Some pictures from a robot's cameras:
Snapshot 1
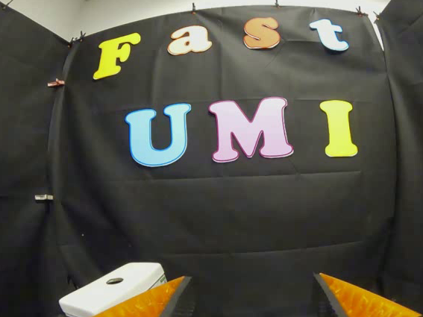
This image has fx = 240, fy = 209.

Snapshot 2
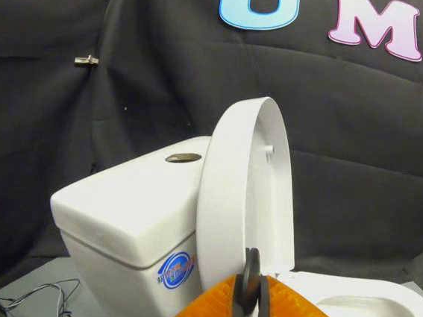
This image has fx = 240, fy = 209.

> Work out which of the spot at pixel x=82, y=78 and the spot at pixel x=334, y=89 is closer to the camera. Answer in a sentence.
The nearer one is the spot at pixel x=334, y=89.
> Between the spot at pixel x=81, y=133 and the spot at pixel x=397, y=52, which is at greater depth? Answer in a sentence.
The spot at pixel x=81, y=133 is deeper.
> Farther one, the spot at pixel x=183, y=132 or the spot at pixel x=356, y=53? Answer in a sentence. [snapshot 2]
I'd go with the spot at pixel x=183, y=132.
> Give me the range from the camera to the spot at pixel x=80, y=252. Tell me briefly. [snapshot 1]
Looks like 101.6 centimeters.
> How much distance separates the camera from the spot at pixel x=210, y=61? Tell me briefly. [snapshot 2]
Roughly 75.5 centimeters from the viewpoint.
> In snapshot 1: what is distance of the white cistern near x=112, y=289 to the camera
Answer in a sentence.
The white cistern near x=112, y=289 sits about 44.0 centimeters away.
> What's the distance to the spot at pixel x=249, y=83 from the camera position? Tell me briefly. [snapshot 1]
About 109.9 centimeters.
